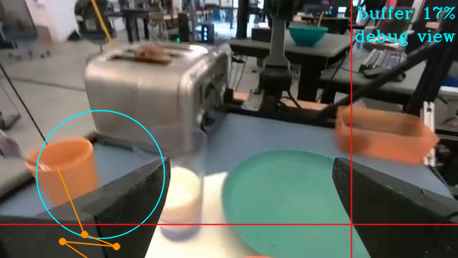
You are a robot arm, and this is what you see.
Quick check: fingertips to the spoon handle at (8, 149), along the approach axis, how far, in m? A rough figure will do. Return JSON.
{"result_m": 0.17}

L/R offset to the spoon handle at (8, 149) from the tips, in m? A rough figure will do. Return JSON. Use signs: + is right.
{"right_m": -0.30}

